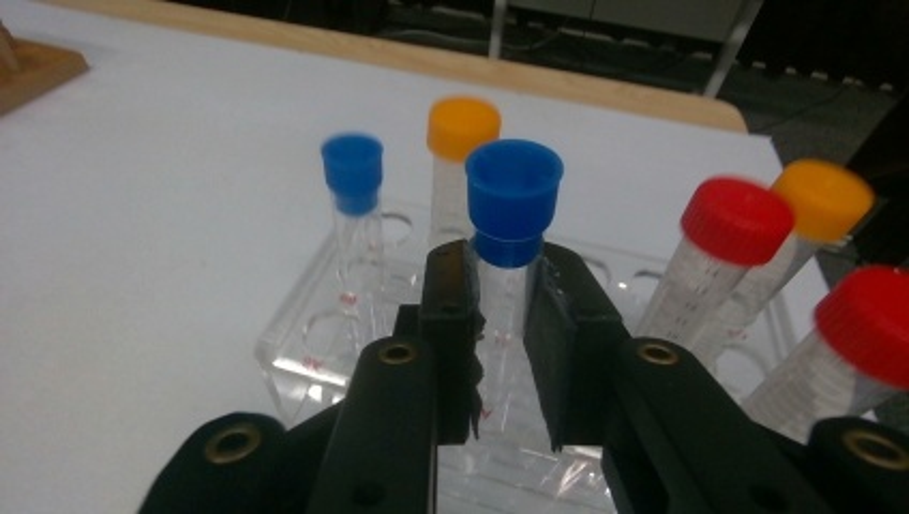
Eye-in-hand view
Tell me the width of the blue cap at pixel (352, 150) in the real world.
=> 14 millimetres
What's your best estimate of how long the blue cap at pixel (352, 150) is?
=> 22 millimetres
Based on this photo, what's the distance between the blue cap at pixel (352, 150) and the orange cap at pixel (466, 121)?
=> 33 millimetres
